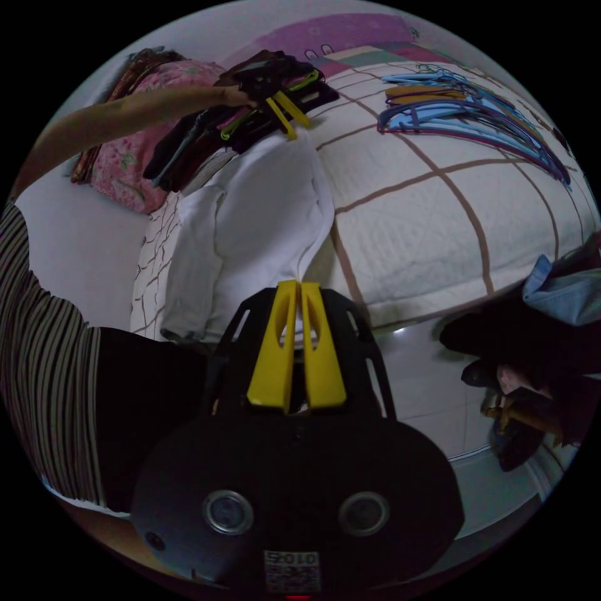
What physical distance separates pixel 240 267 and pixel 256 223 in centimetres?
12.5

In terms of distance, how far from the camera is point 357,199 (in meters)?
0.31

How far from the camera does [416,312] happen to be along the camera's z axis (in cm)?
28.7

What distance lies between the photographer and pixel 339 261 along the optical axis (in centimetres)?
31.2

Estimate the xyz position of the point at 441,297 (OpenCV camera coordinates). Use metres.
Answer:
(0.260, -0.019, 0.265)

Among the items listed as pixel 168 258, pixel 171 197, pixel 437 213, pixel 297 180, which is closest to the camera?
pixel 437 213

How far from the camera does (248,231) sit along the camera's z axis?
44.4cm

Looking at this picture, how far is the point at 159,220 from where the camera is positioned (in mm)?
1150

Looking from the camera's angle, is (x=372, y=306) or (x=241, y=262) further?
(x=241, y=262)

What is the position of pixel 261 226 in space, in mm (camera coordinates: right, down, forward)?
(-105, -210, 422)

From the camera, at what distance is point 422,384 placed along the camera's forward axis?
0.97 meters

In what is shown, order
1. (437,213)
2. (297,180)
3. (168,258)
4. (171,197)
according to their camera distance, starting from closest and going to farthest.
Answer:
(437,213) → (297,180) → (168,258) → (171,197)

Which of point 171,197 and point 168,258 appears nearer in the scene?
point 168,258

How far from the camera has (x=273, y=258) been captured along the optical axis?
0.38 meters

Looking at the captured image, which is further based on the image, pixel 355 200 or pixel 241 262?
pixel 241 262

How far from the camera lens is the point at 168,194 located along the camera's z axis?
106.6 centimetres

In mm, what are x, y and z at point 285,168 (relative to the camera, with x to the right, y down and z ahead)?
(-46, -404, 417)

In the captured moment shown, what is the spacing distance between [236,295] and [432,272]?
0.43 m

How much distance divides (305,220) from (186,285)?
0.44m

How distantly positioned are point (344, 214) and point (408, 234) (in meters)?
0.13

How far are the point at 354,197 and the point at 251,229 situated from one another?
27.8 centimetres

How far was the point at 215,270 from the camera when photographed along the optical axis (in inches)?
18.86

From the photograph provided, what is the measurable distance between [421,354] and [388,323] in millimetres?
989
